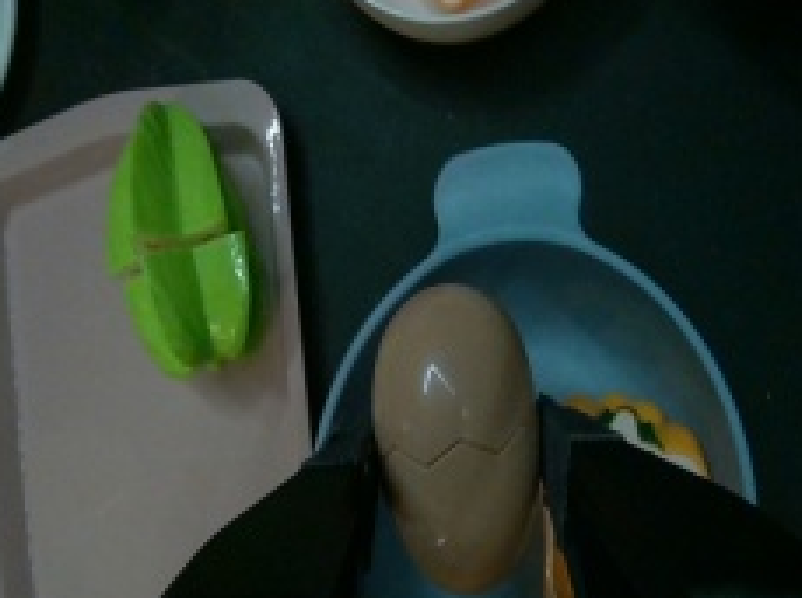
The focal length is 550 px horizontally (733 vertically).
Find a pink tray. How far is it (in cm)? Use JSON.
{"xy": [124, 449], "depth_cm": 22.6}
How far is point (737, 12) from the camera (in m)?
0.181
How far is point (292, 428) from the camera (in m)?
0.205
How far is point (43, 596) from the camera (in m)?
0.234
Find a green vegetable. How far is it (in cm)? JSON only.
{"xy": [190, 232], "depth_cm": 18.2}
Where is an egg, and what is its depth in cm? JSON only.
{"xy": [450, 442], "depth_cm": 11.5}
